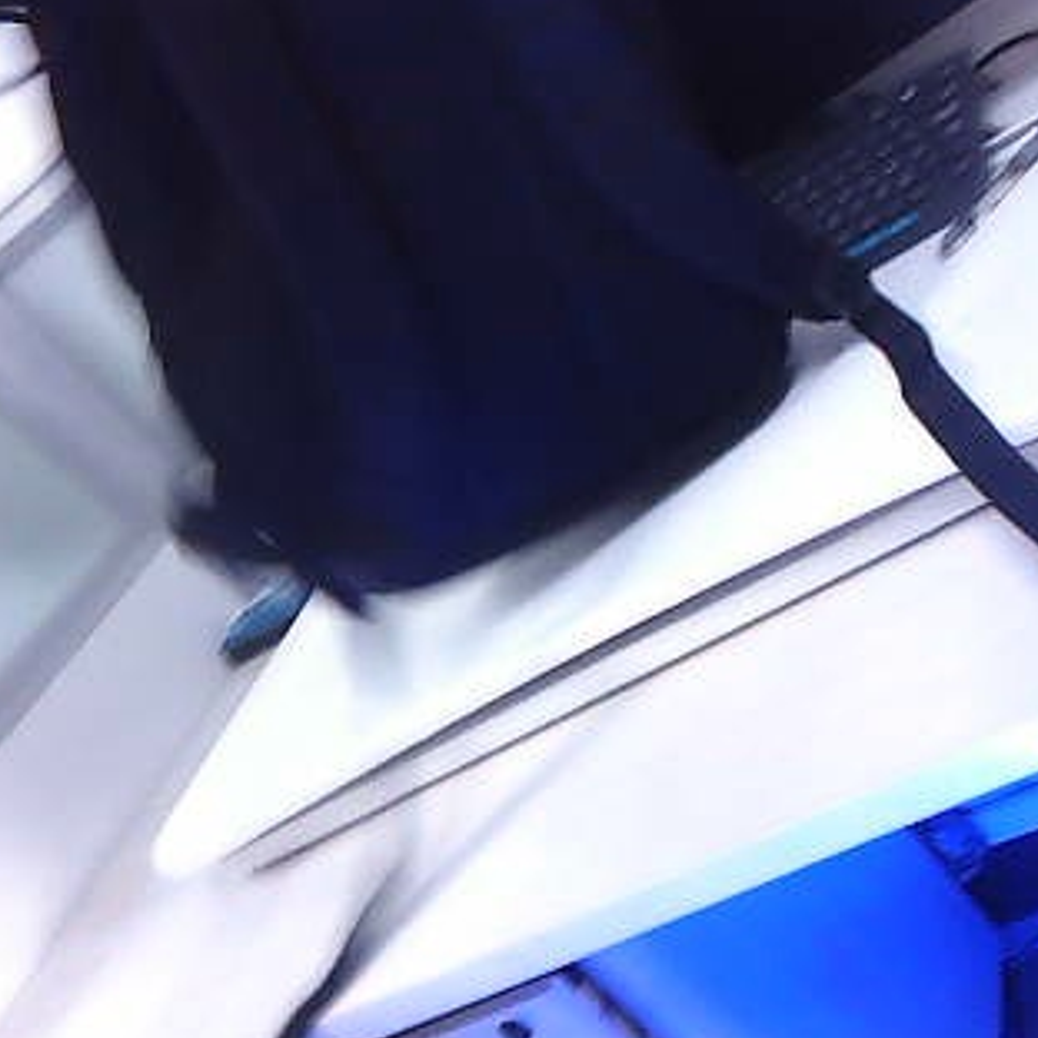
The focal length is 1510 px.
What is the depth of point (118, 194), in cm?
76.0
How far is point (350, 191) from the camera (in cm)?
74.1
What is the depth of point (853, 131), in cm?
103.2
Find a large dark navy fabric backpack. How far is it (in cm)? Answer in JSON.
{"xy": [444, 254], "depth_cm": 76.4}
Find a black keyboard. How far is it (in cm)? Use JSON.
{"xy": [893, 168], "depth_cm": 97.6}
